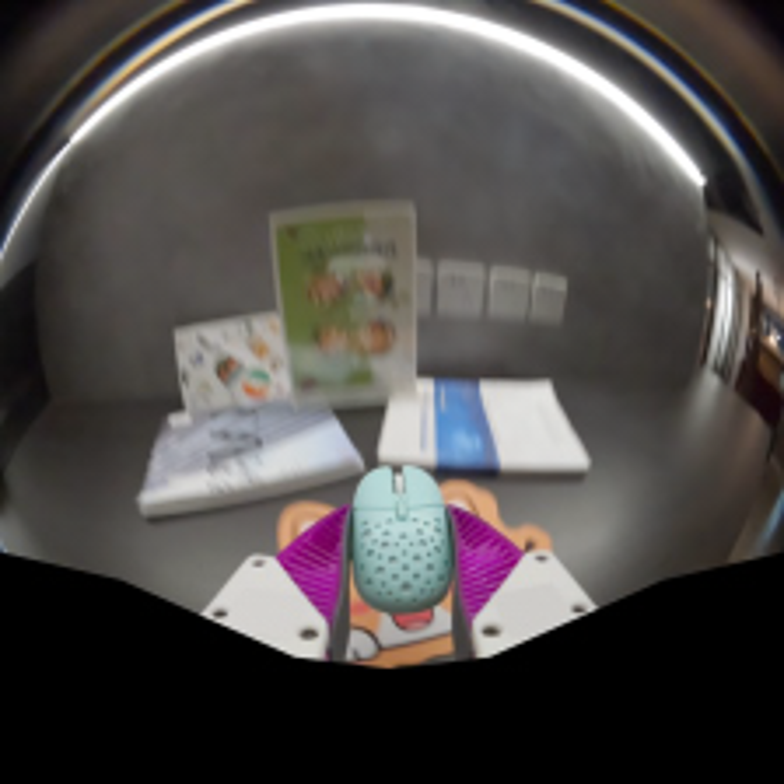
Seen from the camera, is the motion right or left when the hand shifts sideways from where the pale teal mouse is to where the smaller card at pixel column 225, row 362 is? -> left
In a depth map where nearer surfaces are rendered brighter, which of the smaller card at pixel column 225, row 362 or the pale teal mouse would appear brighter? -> the pale teal mouse
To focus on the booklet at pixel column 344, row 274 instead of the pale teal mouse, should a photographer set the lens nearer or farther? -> farther
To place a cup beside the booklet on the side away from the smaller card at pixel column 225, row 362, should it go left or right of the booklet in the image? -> right
